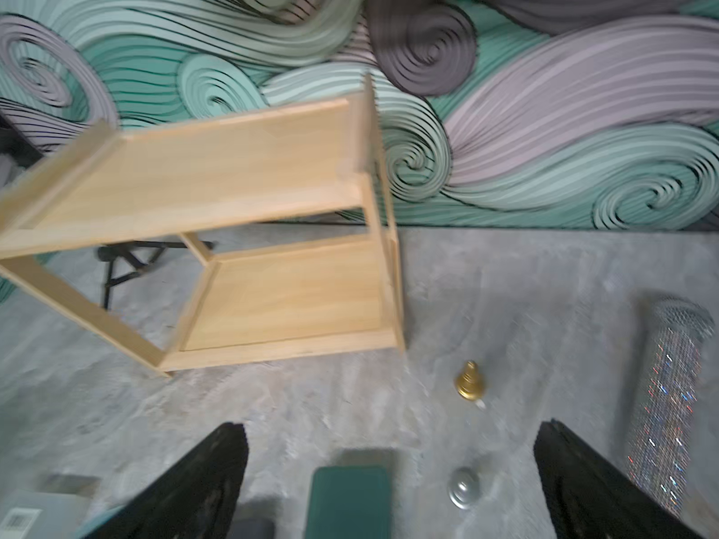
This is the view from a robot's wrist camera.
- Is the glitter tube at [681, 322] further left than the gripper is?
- No
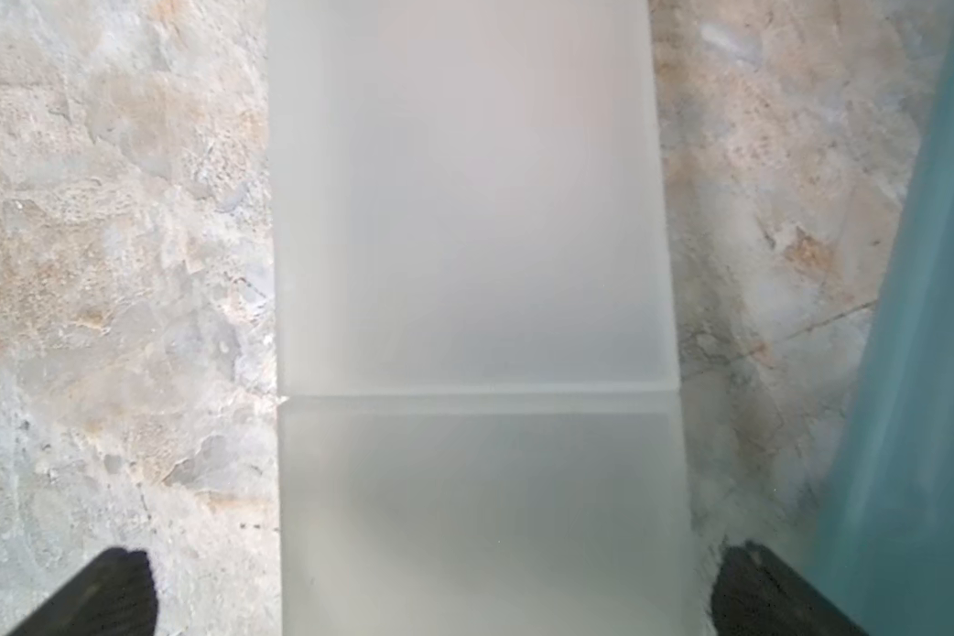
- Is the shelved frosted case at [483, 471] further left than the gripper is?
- No
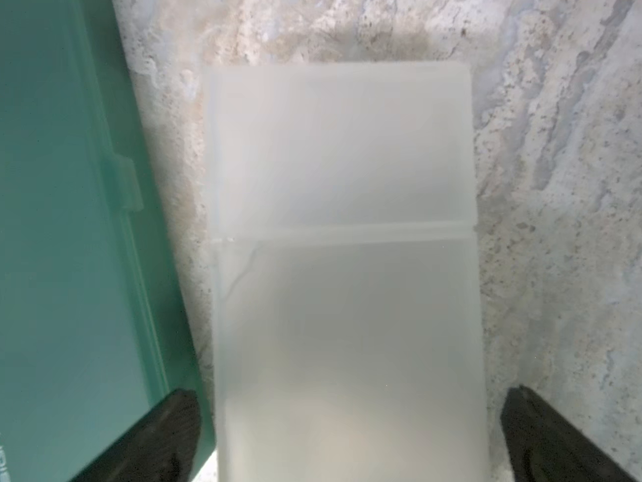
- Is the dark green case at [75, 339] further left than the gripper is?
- Yes
